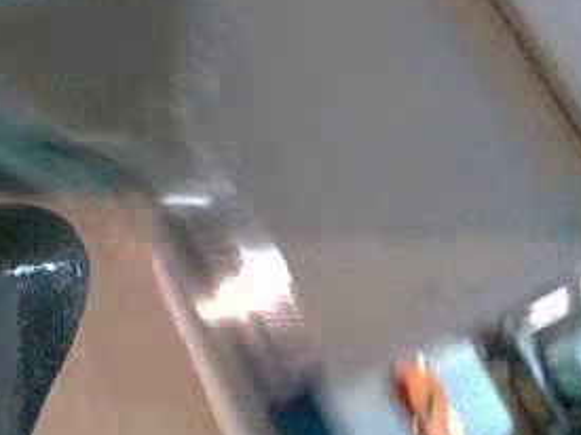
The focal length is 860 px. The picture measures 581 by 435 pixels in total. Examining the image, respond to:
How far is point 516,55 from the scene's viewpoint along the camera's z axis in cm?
38.8

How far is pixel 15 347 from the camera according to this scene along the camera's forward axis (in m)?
0.08

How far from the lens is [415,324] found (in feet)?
1.30

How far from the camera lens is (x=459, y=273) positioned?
393 mm

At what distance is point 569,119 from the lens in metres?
0.37

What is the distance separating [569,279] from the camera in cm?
37.7

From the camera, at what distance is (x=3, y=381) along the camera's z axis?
0.263 feet
